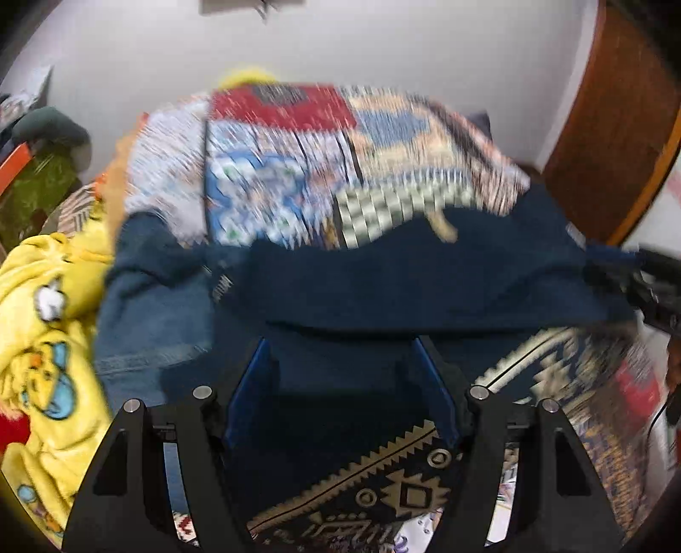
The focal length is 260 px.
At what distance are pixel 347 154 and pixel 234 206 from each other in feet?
0.578

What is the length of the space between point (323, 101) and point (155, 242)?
362 mm

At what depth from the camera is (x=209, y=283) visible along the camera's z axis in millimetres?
230

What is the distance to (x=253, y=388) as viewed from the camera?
85 millimetres

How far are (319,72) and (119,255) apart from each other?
3.540 feet

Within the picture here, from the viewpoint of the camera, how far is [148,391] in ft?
0.483

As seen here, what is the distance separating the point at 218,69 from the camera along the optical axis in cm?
71.3

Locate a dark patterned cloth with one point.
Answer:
(383, 489)

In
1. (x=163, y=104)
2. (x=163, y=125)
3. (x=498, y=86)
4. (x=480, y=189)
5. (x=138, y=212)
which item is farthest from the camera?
(x=498, y=86)

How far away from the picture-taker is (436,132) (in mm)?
338

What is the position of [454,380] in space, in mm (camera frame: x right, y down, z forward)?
(39, 36, 78)

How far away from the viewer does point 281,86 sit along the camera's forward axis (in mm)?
369

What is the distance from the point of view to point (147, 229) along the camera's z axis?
19.5 cm

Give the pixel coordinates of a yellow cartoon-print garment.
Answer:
(43,340)

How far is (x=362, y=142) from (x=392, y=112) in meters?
0.106

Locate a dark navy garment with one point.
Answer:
(404, 277)

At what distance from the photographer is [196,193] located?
244mm

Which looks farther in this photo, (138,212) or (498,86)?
(498,86)

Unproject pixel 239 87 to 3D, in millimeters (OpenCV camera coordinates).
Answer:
(-170, -315, 332)

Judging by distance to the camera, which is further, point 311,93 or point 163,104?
point 163,104

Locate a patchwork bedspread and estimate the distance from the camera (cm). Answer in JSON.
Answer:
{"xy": [277, 170], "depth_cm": 29.1}
